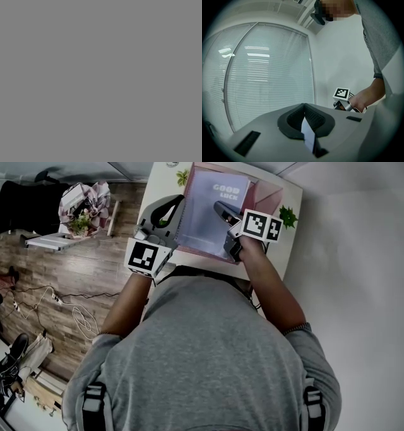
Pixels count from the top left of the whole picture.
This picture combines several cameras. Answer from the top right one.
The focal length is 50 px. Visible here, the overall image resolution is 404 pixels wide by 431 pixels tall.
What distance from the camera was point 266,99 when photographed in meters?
0.353

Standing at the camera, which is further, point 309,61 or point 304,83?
point 309,61

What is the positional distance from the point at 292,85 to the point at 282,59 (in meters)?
0.329

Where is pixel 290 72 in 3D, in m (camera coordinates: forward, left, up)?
(0.536, 0.144, 0.082)

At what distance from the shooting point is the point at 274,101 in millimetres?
385

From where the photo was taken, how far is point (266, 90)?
37.2 centimetres

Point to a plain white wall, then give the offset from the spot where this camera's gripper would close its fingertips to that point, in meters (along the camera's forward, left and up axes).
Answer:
[341, 57], offset (0.457, -0.566, 0.400)

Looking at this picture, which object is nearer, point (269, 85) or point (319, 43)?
point (269, 85)

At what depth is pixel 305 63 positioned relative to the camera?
68.6cm

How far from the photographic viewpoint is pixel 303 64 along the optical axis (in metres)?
0.661

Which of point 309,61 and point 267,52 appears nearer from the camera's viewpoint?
point 267,52

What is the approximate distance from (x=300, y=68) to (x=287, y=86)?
28.2 cm

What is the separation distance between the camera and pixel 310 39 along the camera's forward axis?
3.090 ft

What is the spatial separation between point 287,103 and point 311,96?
31.8 cm

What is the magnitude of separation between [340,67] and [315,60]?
43.6 cm

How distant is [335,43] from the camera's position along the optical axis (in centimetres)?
61.9

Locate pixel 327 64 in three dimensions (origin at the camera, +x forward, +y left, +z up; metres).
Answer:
(0.777, -0.443, 0.281)

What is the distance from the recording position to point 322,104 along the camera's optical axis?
25.98 inches
